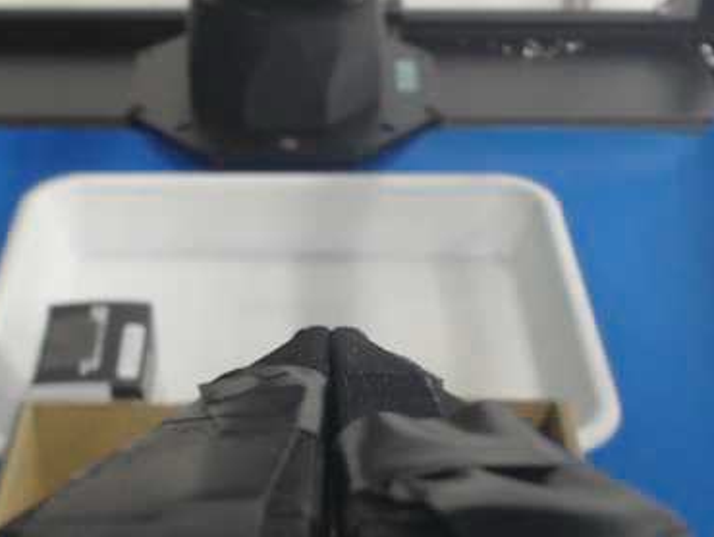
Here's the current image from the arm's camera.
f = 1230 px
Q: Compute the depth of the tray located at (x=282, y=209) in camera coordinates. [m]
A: Approximately 0.668 metres.
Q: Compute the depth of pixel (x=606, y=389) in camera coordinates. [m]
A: Approximately 0.547 metres.
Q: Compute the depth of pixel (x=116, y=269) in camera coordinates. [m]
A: Approximately 0.666 metres.
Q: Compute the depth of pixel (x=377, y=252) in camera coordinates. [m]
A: Approximately 0.683 metres.
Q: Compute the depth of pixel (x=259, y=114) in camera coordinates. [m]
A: Approximately 0.727 metres.
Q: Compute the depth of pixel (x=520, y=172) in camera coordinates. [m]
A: Approximately 0.758 metres.
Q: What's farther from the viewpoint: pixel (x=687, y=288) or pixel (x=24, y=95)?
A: The farther one is pixel (x=24, y=95).
